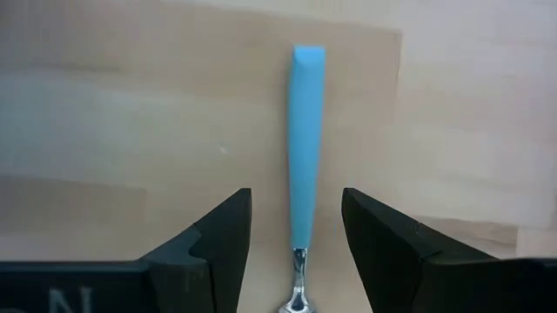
| the spot at (x=266, y=36) z distance from camera | 13.2 centimeters |
| distance the spot at (x=128, y=244) to the spot at (x=246, y=73) | 9.7 centimeters |
| the light-blue handle at (x=305, y=148) to the spot at (x=182, y=203) dist | 6.2 centimeters |
| the spot at (x=464, y=173) depth estimate | 13.6 centimeters |
| the light-blue handle at (x=305, y=148) depth | 12.5 centimeters |
| distance from the spot at (x=266, y=36) to the spot at (x=464, y=173) | 11.6 centimeters |
